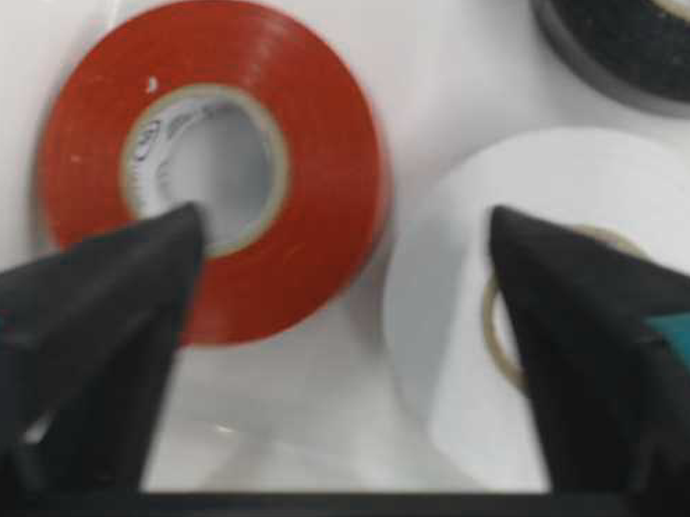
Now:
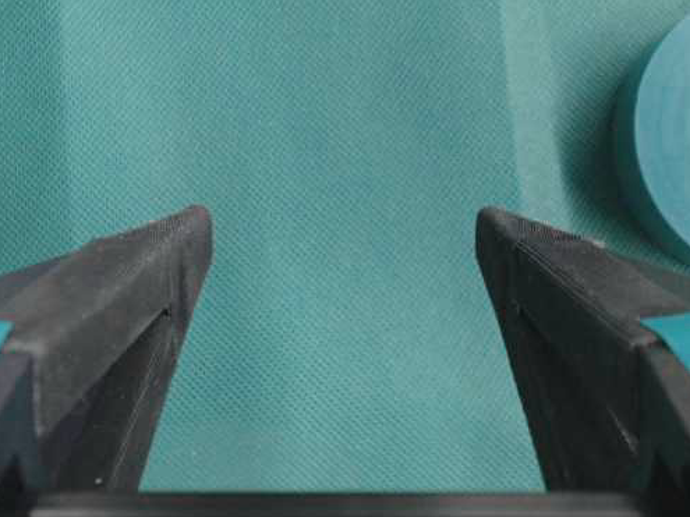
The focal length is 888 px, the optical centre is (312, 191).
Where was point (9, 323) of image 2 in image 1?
on the gripper
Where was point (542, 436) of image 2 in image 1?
on the gripper
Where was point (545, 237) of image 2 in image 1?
on the gripper
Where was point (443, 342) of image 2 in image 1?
out of view
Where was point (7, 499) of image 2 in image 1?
on the gripper
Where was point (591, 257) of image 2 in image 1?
on the gripper
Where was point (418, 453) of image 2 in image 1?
out of view
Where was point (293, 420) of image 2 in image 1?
out of view
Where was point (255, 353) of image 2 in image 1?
out of view
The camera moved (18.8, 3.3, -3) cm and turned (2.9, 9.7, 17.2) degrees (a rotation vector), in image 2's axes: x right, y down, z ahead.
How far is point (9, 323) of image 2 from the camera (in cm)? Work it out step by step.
In image 1: it moves with the camera, so can't triangulate
Estimated depth: about 10.0 cm
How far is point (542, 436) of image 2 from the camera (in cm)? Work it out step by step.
In image 1: it moves with the camera, so can't triangulate
Estimated depth: about 13.2 cm
